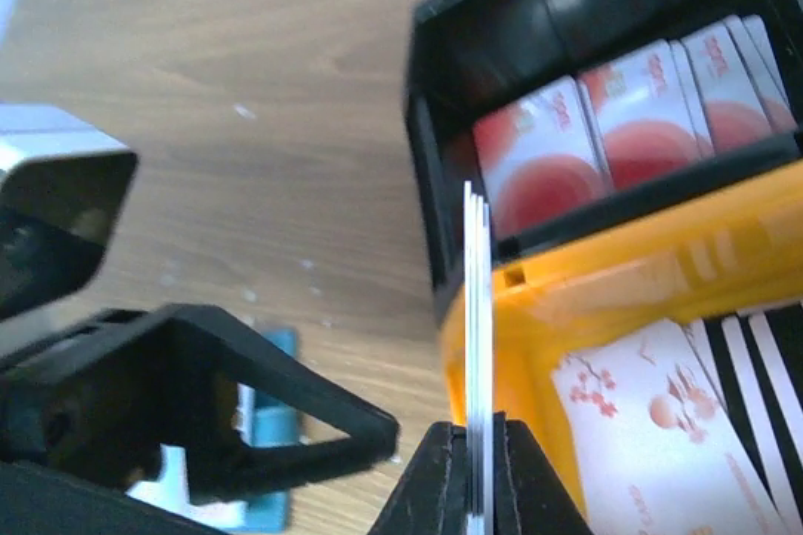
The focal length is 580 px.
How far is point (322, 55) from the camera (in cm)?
37.3
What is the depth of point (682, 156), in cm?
23.6
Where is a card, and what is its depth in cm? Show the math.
Position in the image: (679, 507)
Opposite edges: (587, 504), (732, 428)
Apparent size = √((732 - 587)² + (504 - 428)²) = 164 px
Actual size ≈ 6.1 cm
Distance = focal length · actual size / apparent size = 580 · 6.1 / 164 = 21.6 cm
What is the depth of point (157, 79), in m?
0.461
